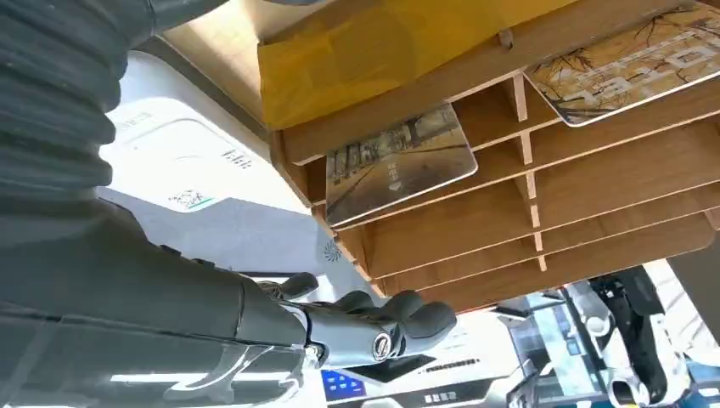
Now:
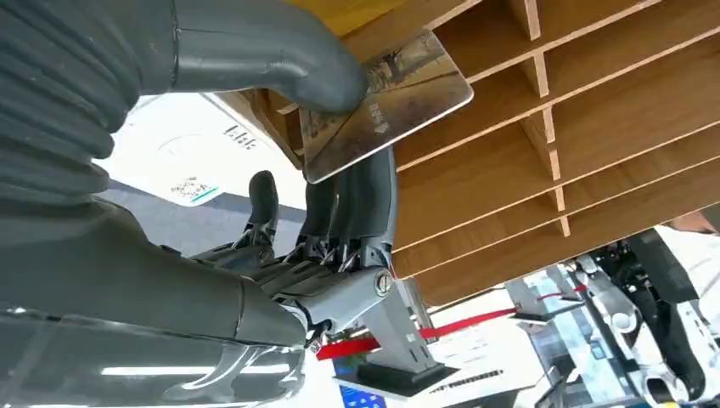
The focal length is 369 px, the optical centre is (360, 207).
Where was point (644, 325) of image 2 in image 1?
[616, 330]
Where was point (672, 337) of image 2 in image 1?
[641, 344]
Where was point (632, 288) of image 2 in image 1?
[610, 294]
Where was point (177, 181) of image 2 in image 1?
[174, 192]
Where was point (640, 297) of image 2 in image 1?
[616, 304]
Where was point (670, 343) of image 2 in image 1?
[638, 349]
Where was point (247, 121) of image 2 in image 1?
[244, 146]
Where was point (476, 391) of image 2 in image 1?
[452, 377]
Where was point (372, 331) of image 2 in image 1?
hidden
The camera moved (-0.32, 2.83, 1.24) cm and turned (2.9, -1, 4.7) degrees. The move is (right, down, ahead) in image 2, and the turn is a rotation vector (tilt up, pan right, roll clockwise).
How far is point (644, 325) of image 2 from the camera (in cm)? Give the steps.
In image 1: (616, 330)
Lens distortion: small
Without the rotation = (616, 330) rotated by (-2.9, 1, -4.7) degrees = (640, 330)
Disparity in y = 330 − 325 = 5 px, too small to triangulate
Depth by eye ≈ 153.5 cm
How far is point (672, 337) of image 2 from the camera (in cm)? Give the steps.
In image 1: (641, 344)
Lens distortion: small
Without the rotation = (641, 344) rotated by (-2.9, 1, -4.7) degrees = (668, 343)
Disparity in y = 343 − 337 = 6 px, too small to triangulate
Depth by eye ≈ 155.4 cm
